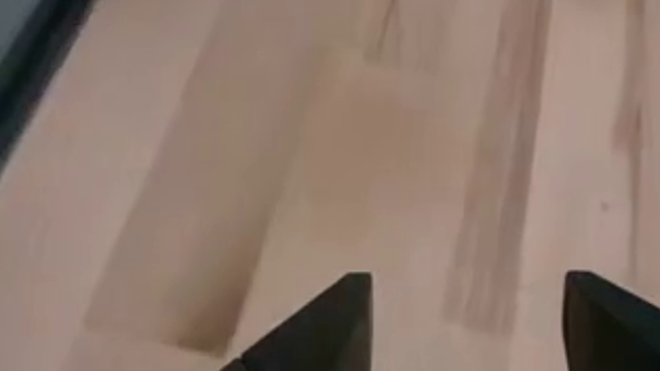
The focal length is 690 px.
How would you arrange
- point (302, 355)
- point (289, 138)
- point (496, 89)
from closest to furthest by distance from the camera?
point (302, 355) < point (289, 138) < point (496, 89)

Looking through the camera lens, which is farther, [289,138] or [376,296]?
[289,138]

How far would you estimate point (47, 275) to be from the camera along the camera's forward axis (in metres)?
0.231

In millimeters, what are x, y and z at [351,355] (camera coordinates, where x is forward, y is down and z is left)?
(83, 20, -3)

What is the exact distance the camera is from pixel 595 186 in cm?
27.1

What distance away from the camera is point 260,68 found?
0.275 metres

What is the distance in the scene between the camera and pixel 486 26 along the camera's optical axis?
30.0 centimetres

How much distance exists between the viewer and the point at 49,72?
26.3 cm

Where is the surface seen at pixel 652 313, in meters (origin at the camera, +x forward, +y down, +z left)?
(0.084, 0.017, -0.042)

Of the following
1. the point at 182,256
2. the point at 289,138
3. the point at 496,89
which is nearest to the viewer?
the point at 182,256

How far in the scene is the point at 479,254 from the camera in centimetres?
25.1

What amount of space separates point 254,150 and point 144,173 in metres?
0.039

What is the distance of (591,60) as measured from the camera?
11.78 inches

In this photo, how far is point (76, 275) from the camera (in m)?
0.232

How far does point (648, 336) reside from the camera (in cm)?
7.7

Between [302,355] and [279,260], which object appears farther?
[279,260]

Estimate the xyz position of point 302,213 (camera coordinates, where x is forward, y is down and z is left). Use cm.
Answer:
(25.0, 1.0, 0.9)

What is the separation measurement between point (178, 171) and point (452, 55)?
4.89 inches

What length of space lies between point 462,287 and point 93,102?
5.95 inches

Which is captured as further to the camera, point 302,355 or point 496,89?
point 496,89

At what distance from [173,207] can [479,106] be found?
0.421 feet

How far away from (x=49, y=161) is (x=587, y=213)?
20.1 centimetres

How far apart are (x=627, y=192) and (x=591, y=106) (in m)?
0.042
